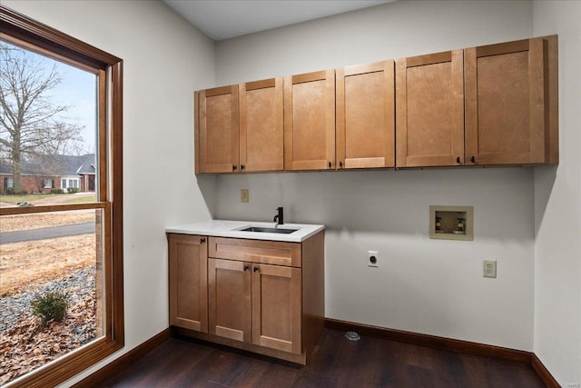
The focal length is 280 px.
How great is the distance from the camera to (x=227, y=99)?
2.37 meters

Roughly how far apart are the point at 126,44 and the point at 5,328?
180 centimetres

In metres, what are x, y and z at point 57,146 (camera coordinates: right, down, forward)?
(-1.33, -0.27, 1.58)

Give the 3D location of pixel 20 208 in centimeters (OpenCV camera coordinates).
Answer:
(-137, 7, 140)

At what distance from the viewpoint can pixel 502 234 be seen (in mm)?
1950

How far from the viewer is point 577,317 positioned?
1424 millimetres

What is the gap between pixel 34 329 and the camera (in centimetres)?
150

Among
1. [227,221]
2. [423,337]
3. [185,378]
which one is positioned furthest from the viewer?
[227,221]

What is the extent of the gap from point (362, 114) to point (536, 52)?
101 cm

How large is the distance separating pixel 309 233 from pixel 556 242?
57.7 inches

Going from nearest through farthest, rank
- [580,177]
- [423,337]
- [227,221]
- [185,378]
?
[580,177]
[185,378]
[423,337]
[227,221]

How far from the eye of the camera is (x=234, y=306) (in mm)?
2029

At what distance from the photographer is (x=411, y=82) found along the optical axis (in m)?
1.85

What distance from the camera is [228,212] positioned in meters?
2.78

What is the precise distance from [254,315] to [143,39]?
7.09 ft

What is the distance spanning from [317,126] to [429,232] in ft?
3.86

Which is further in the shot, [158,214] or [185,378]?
[158,214]

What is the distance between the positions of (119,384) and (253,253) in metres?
1.13

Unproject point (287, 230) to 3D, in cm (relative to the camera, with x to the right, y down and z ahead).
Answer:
(-3, 31, 234)

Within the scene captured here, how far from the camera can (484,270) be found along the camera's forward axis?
6.54 feet

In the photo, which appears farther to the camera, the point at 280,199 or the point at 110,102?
the point at 280,199

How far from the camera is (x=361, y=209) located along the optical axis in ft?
7.55
